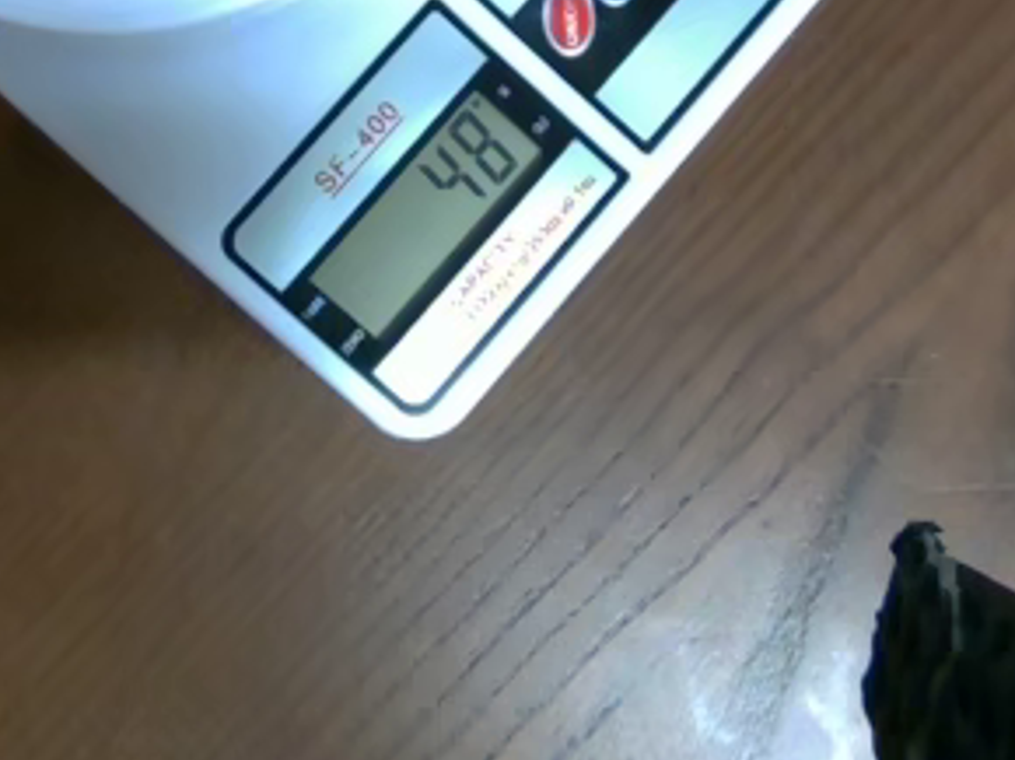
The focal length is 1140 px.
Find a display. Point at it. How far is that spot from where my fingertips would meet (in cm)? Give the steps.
Where the fingertips would meet: at (344, 620), depth ≈ 9.5 cm
Display: at (470, 166), depth ≈ 23.8 cm
Ahead = object depth - fingertip depth = 23.8 - 9.5 = 14.3 cm
Right of the fingertips ≈ 2.5 cm
Down from the fingertips ≈ -4.5 cm
Distance = √(ahead² + right² + down²) = √(14.3² + 2.5² + (-4.5)²) = 15.2 cm
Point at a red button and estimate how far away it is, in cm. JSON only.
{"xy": [572, 19], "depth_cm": 24.2}
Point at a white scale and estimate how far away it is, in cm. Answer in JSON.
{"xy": [393, 145], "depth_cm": 23.7}
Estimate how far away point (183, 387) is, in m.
0.249
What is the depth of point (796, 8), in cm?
24.8
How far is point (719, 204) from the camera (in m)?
0.255
